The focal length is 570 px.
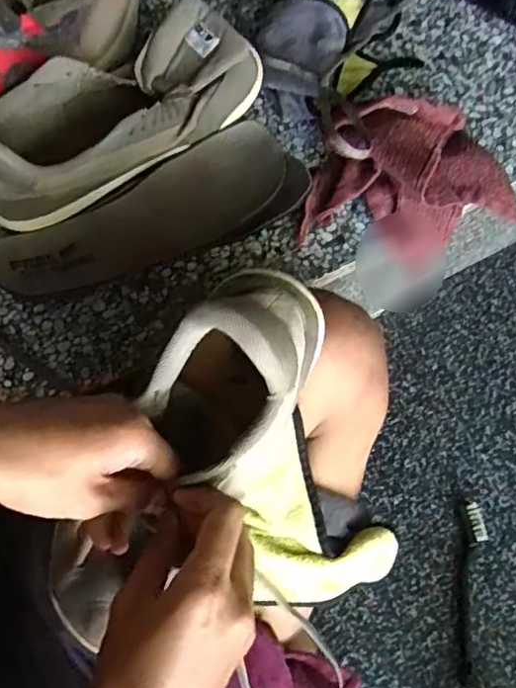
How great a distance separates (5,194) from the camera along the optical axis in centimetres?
47.4

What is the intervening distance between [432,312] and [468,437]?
15.3cm

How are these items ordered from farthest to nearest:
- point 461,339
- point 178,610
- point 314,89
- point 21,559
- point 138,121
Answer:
point 461,339, point 314,89, point 138,121, point 21,559, point 178,610

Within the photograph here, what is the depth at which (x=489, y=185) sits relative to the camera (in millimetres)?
529

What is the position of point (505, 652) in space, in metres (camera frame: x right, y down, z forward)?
(0.248, 0.310, 0.565)

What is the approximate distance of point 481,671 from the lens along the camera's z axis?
0.559 meters

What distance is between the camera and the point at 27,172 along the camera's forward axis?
457mm

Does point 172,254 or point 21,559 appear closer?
point 21,559

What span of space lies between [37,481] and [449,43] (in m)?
0.585

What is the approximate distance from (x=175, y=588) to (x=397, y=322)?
0.470 metres

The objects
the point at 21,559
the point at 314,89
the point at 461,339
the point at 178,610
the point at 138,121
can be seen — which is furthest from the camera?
the point at 461,339

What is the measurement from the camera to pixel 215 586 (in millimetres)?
287

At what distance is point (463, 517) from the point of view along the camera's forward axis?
0.609 metres

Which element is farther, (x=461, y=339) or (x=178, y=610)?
(x=461, y=339)

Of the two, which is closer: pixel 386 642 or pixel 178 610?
pixel 178 610

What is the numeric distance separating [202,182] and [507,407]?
420mm

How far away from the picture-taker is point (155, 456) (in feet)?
1.101

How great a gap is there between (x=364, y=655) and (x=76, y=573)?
33.1cm

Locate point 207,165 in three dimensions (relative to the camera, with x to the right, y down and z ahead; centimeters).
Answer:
(-4.7, -16.5, 53.3)

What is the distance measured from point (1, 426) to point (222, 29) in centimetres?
40.9

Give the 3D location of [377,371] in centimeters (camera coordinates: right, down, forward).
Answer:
(8.9, 2.0, 42.6)

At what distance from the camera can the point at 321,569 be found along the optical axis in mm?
416

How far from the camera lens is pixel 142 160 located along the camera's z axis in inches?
20.54
